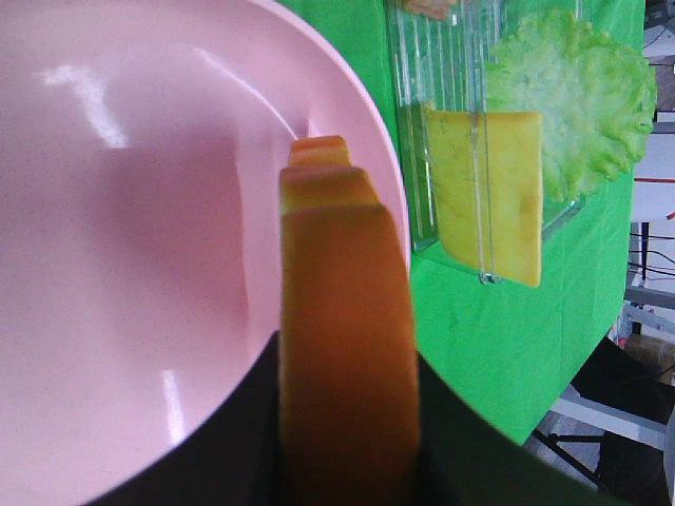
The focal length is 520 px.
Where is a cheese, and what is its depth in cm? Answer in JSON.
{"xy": [507, 213], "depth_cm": 23.6}
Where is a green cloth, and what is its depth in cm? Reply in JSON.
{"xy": [507, 343], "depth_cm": 39.8}
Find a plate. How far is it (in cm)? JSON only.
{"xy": [153, 113], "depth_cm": 16.1}
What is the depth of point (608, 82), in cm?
30.3
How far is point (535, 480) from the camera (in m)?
0.064
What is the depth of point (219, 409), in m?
0.084
